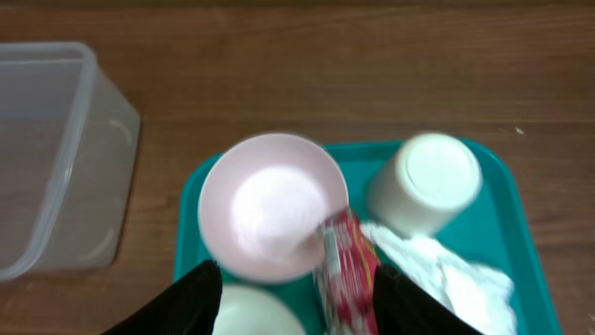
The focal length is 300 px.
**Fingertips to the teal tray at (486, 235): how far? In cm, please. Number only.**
23.9

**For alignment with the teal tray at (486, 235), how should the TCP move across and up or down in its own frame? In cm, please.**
16.6 right / 9.7 down

